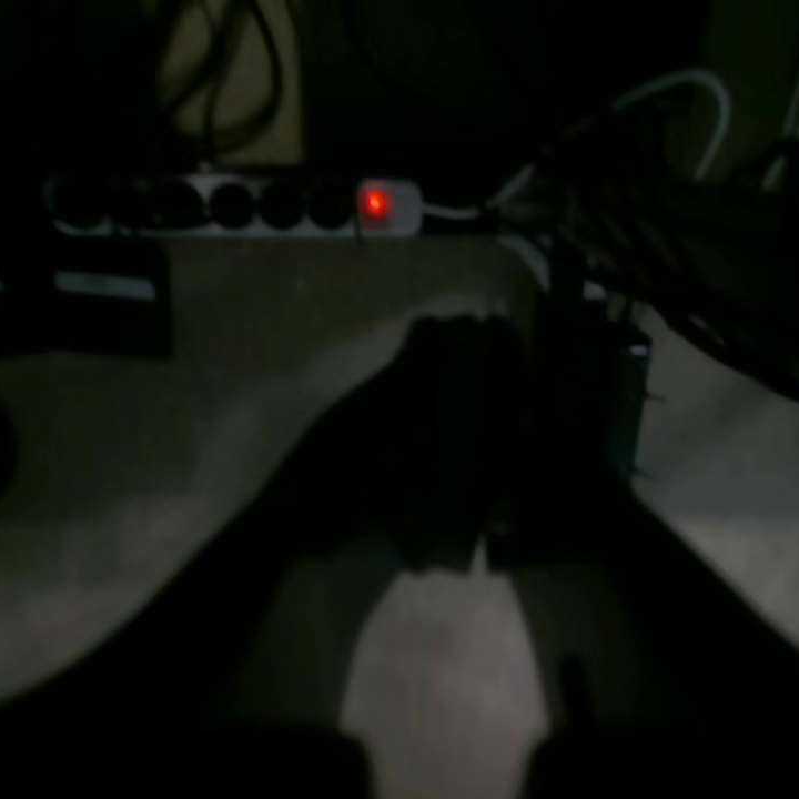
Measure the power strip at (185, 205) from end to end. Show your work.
True span ≈ 32.4 cm
Opposite edges: (46, 205), (423, 205)
Span in pixels = 423 - 46 = 377 px
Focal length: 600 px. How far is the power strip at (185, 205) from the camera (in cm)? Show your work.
Distance = focal length × true span / span in pixels = 600 × 32.4 / 377 = 51.6 cm
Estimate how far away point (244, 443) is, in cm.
74.0
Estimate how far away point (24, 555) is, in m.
0.787
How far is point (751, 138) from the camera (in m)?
0.631
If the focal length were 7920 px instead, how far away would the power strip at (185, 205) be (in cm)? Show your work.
Distance = focal length × true span / span in pixels = 7920 × 32.4 / 377 = 680.7 cm
